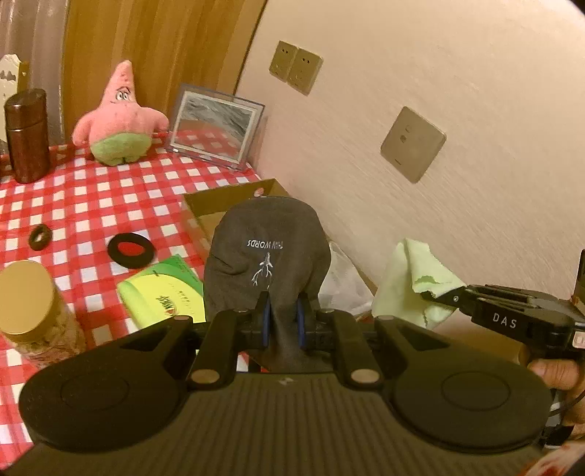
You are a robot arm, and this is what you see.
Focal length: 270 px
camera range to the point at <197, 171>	62.5 cm.
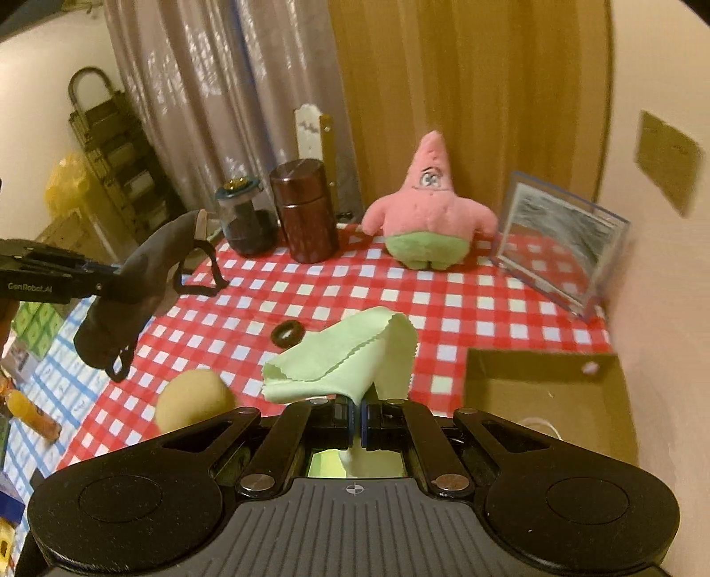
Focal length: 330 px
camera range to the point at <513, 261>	53.8 cm.
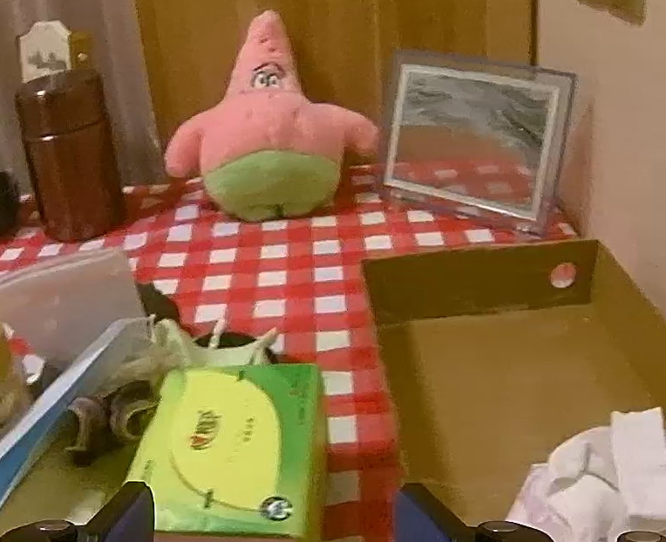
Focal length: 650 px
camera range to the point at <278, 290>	62.1 cm.
